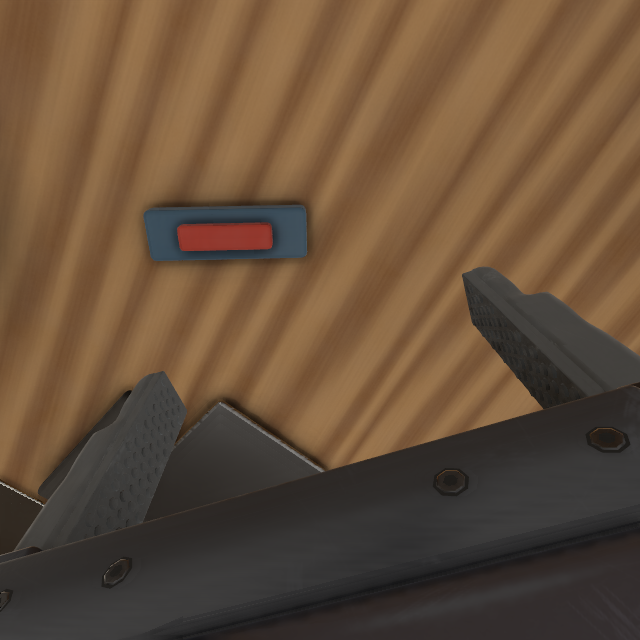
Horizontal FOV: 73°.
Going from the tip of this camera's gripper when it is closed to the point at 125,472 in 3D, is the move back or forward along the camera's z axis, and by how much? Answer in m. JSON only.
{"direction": "back", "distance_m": 0.037}

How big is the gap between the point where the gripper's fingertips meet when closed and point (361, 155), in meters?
0.266

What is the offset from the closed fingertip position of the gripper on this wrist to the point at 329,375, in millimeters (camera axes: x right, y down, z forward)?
(12, 50, 308)

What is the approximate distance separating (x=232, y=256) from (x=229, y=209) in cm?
4.1

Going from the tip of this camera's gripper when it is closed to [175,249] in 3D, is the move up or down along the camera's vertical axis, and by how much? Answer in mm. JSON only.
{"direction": "up", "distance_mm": 72}

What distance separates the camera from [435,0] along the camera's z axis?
0.327 meters

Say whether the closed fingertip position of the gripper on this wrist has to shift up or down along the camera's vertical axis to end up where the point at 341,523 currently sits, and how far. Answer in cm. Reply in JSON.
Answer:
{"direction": "down", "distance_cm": 1.8}

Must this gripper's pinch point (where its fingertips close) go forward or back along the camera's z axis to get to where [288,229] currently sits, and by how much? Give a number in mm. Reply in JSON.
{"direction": "forward", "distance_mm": 218}

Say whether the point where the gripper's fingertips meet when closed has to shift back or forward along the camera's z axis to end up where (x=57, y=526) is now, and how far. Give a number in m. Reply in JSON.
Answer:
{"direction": "back", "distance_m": 0.059}

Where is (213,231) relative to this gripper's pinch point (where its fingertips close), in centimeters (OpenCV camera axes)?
(-8.8, -8.4, 20.6)

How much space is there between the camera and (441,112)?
1.179ft

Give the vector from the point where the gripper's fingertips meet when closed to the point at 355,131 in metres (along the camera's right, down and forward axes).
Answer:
(0.032, -0.169, 0.207)

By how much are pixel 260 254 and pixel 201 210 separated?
2.43 inches

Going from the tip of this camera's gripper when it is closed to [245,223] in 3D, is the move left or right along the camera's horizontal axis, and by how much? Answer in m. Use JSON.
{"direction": "left", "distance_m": 0.062}

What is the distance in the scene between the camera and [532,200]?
39.3cm

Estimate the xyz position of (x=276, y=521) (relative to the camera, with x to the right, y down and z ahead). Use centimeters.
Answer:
(-0.6, 2.9, 6.2)

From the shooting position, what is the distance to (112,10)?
0.322 metres

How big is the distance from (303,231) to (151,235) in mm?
132

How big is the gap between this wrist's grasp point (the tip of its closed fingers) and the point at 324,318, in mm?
279

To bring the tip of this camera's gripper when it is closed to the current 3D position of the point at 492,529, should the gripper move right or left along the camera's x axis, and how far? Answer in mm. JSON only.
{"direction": "right", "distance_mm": 22}
